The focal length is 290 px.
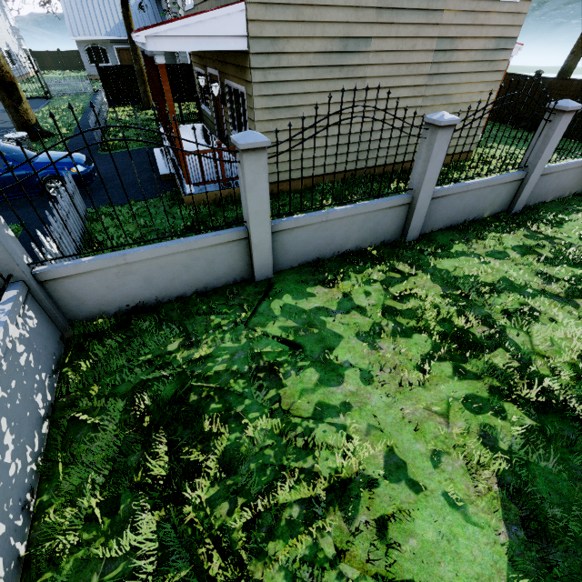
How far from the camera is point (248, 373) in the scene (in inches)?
152

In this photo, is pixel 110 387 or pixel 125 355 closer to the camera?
pixel 110 387

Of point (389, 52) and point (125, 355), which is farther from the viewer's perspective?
point (389, 52)

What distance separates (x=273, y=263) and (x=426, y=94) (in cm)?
715

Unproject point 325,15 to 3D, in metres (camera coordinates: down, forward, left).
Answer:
(-5.87, 6.21, -0.73)

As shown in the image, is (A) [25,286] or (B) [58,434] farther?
(A) [25,286]

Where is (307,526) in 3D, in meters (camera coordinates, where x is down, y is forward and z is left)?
(2.15, 2.66, -0.15)

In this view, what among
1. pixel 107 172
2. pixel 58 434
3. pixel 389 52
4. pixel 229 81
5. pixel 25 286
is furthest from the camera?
pixel 107 172

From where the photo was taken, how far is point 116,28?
28625 mm

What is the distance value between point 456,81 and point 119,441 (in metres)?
11.4

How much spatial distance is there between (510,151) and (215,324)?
13.3m

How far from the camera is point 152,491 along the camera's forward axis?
9.33ft

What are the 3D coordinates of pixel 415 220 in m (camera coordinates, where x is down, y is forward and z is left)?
(-1.46, 6.01, -2.56)

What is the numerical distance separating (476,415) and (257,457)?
2.56 meters

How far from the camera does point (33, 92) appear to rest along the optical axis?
79.9 feet

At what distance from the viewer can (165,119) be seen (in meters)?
8.92

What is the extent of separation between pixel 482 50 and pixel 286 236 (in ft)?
27.8

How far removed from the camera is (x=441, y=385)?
3.70m

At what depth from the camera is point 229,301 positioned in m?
4.92

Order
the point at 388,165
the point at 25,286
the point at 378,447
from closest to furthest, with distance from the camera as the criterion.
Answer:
the point at 378,447, the point at 25,286, the point at 388,165

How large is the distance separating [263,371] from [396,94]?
8.23 m

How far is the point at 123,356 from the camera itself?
3.98 m

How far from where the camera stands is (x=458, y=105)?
8.90 m
